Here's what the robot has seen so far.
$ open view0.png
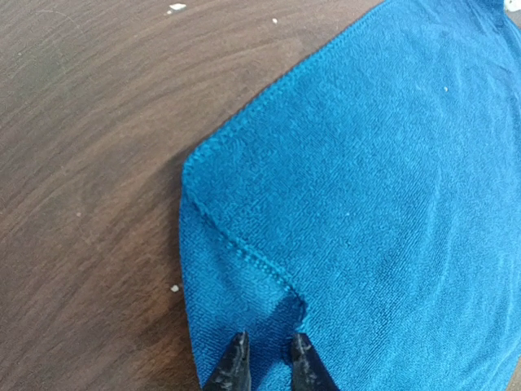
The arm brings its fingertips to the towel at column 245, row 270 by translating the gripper 0.01 meters to the left, 0.02 meters up and 0.02 meters forward.
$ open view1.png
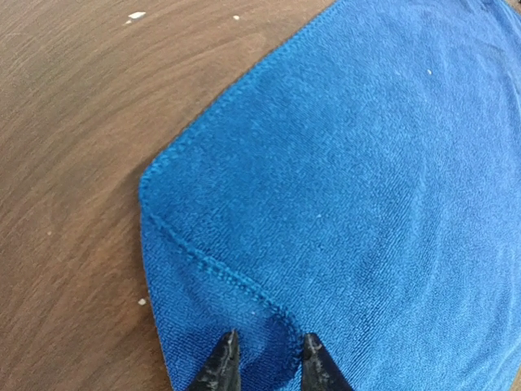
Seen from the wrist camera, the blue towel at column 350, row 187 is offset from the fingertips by 0.03 meters to the right.
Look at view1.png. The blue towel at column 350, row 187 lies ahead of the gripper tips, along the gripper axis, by 0.05 meters.
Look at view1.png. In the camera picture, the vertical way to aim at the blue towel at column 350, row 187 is up.
